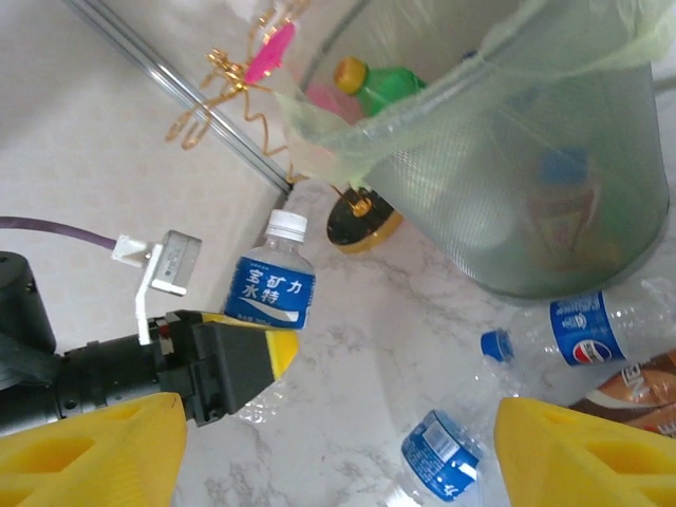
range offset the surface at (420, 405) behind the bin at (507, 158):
185 mm
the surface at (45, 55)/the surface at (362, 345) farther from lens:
The surface at (45, 55)
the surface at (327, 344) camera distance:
589 mm
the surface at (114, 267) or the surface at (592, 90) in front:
The surface at (592, 90)
